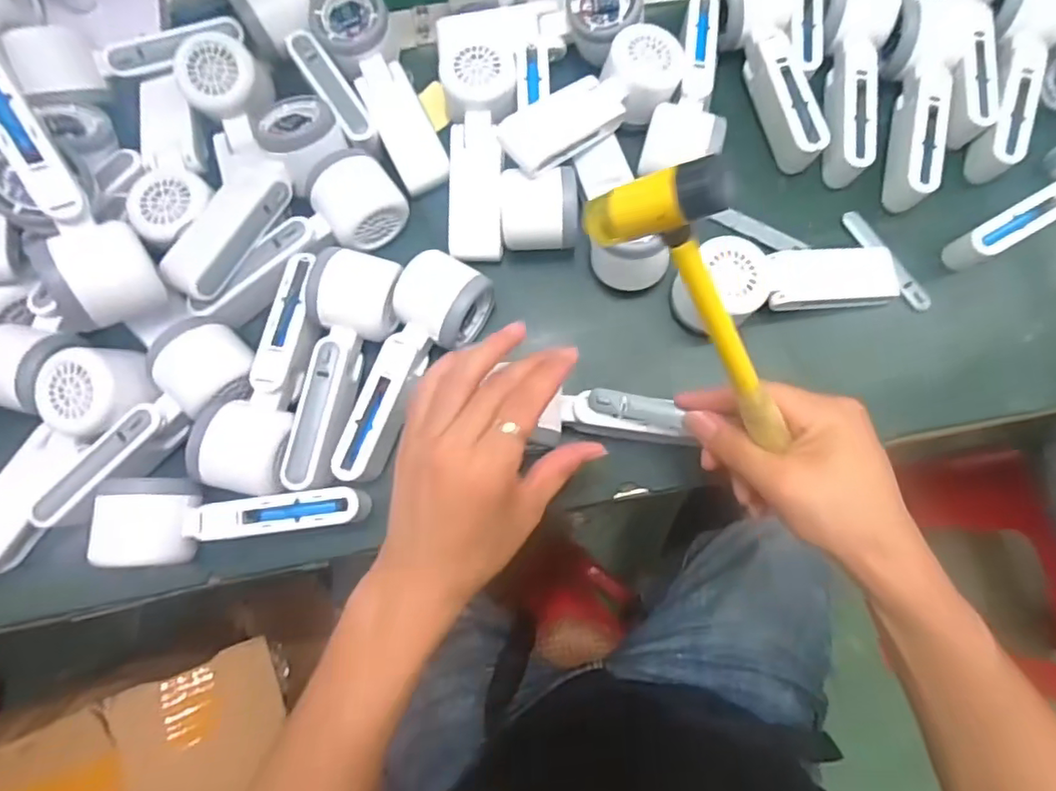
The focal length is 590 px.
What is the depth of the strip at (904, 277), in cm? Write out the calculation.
Edges: (847, 212), (927, 310)
True size ≈ 9.9 cm
Size in pixels = √((927 − 847)² + (310 − 212)²) = 127 px
Distance = focal length × true size / size in pixels = 590 × 9.9 / 127 = 46.0 cm
